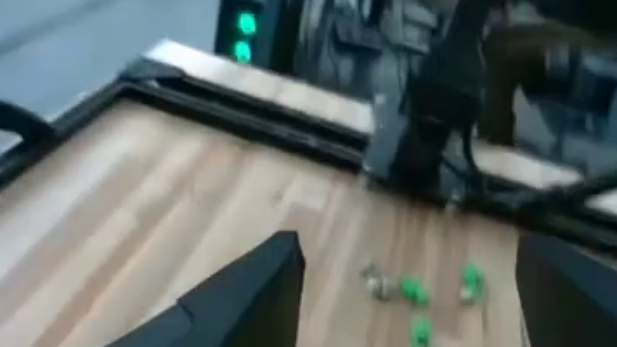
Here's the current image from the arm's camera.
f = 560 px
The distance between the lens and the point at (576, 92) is 1.853 m.
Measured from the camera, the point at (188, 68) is 0.775 m away.
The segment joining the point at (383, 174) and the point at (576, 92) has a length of 1.493 m.
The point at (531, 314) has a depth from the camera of 0.095 m.
